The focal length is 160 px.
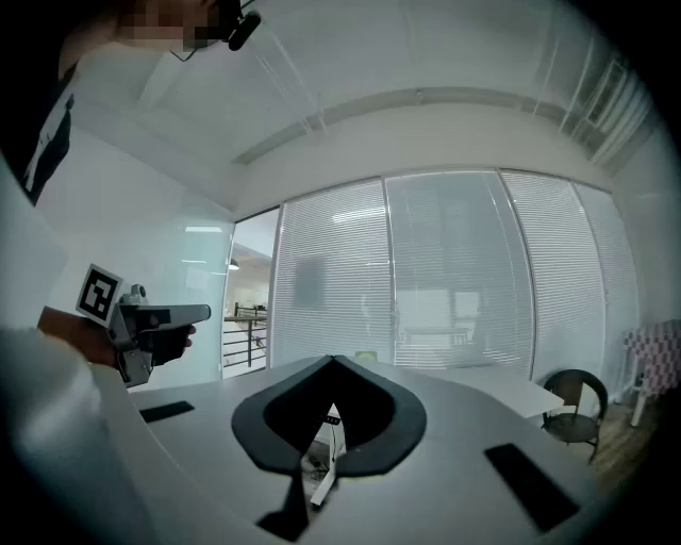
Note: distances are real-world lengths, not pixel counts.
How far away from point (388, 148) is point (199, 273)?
7.233 ft

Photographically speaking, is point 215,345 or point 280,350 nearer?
point 280,350

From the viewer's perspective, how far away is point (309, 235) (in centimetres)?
130.4

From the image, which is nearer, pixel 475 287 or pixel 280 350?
pixel 475 287

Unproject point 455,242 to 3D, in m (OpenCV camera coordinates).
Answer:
(0.762, -0.208, 0.925)

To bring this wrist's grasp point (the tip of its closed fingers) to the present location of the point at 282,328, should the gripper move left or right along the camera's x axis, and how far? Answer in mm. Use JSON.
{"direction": "left", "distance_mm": 469}

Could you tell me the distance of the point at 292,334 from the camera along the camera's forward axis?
3.897 ft

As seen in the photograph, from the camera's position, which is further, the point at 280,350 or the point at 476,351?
the point at 280,350

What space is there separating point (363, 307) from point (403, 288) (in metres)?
0.292

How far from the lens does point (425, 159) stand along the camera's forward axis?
1.078 metres

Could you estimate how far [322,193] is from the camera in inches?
53.12

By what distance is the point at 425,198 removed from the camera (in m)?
1.043

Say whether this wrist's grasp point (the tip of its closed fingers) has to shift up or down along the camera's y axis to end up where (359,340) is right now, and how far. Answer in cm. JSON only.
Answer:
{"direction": "down", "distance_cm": 39.4}

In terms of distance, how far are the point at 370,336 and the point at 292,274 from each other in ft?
2.556

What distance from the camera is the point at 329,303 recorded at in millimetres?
1139

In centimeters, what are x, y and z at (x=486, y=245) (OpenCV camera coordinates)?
(96.3, -18.6, 84.0)

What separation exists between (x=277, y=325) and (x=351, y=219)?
3.422 ft

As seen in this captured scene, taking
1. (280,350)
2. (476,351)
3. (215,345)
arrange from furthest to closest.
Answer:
1. (215,345)
2. (280,350)
3. (476,351)

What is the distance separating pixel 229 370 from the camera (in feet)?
4.808

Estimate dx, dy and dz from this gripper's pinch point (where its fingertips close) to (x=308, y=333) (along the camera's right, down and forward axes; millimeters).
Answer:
(-240, 398, 1040)

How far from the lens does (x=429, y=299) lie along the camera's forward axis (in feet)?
3.061

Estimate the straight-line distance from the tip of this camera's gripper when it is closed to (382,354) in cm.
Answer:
101.6

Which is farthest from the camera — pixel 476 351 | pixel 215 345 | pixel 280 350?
pixel 215 345

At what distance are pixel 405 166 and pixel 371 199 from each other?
42.0 cm

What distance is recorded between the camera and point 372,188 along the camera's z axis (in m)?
1.194

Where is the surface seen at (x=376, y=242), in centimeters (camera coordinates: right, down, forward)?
(24.8, -22.1, 111.0)

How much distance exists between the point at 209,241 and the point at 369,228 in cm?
169.1
